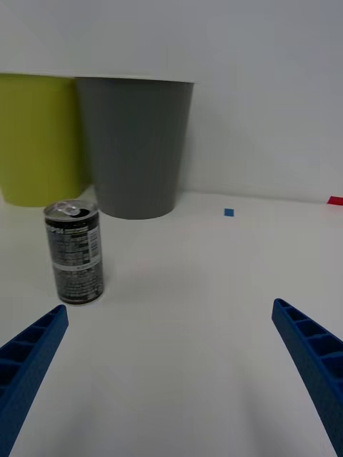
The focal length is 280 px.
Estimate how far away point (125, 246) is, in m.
0.42
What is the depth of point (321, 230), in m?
0.50
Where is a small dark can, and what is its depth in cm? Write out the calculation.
Location: (75, 252)
Edges: (70, 200), (79, 305)
Size in the image = √((79 − 70)² + (305 − 200)²) = 105 px
Actual size ≈ 11.2 cm
Distance from the camera = focal length × actual size / size in the image = 280 × 11.2 / 105 = 29.9 cm
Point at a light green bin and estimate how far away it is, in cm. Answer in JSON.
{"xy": [39, 139], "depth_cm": 48.5}
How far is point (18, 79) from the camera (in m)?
0.42
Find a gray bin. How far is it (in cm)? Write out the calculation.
Location: (136, 146)
Edges: (126, 219), (134, 79)
Size in the image = √((134 − 126)² + (219 − 79)²) = 140 px
Actual size ≈ 22.7 cm
Distance from the camera = focal length × actual size / size in the image = 280 × 22.7 / 140 = 45.4 cm
